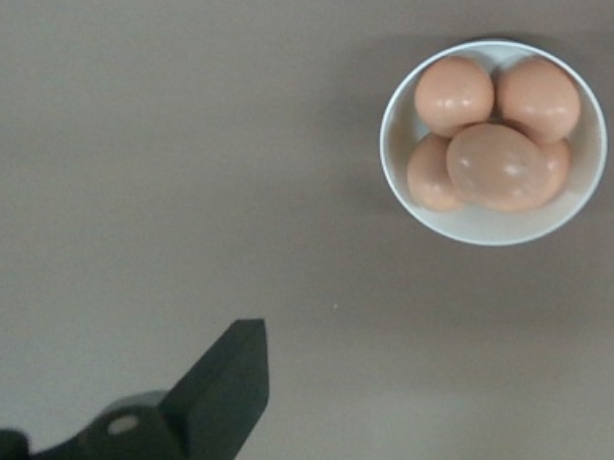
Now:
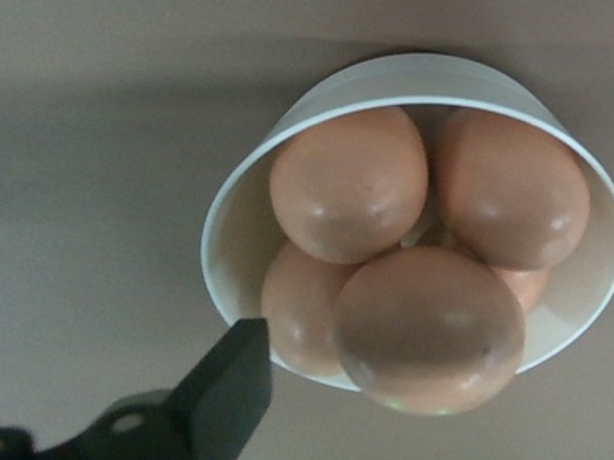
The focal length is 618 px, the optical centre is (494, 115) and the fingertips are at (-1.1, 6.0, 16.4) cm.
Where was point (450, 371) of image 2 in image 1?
[504, 184]
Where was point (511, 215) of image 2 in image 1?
[538, 109]
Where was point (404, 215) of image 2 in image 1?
[480, 108]
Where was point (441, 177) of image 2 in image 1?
[501, 96]
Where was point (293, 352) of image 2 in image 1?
[428, 198]
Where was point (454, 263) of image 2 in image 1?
[507, 131]
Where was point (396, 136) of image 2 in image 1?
[475, 68]
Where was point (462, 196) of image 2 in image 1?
[512, 103]
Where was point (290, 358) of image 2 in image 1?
[423, 203]
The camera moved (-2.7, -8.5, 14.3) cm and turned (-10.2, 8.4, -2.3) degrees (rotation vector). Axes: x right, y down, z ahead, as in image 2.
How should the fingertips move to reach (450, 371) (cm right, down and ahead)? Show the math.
Same point in image 1: (504, 184)
Lens distortion: small
With the camera's turn undone = (504, 184) rotated by (10.2, -8.4, 2.3) degrees = (412, 72)
Parallax in y = 72 - 371 = -299 px
Pixels from centre = 72 - 115 = -43 px
Depth = (focal length * move down - pixels from centre * move ahead) / parallax = (618 * (-8.5) - (-43) * 14.3) / (-299) = (-5253 - (-614.9)) / (-299) = -4638.1 / (-299) = 15.5 cm
Right of the camera = (x - centre x) * depth / focal length = (450 - 494) * 15.5 / 618 = -1.1 cm
Down from the camera = (y - centre y) * depth / focal length = (371 - 115) * 15.5 / 618 = 6.4 cm
From the fingertips = (right, down, depth) - fingertips = (-1.1, 6.4, 15.5) - (-1.1, 6.0, 16.4) = (0.0, 0.4, -0.9) cm
Would closing now pinch that exact spot? yes
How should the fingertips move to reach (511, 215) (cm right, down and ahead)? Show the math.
Same point in image 1: (538, 109)
Lens distortion: small
With the camera's turn undone = (538, 109) rotated by (10.2, -8.4, 2.3) degrees = (449, -3)
Parallax in y = -3 - 215 = -218 px
Pixels from centre = -3 - 115 = -118 px
Depth = (focal length * move down - pixels from centre * move ahead) / parallax = (618 * (-8.5) - (-118) * 14.3) / (-218) = (-5253 - (-1687.4)) / (-218) = -3565.6 / (-218) = 16.4 cm
Right of the camera = (x - centre x) * depth / focal length = (511 - 494) * 16.4 / 618 = 0.5 cm
Down from the camera = (y - centre y) * depth / focal length = (215 - 115) * 16.4 / 618 = 2.7 cm
From the fingertips = (right, down, depth) - fingertips = (0.5, 2.7, 16.4) - (-1.1, 6.0, 16.4) = (1.6, -3.3, 0.0) cm
Would closing now pinch that exact spot? no
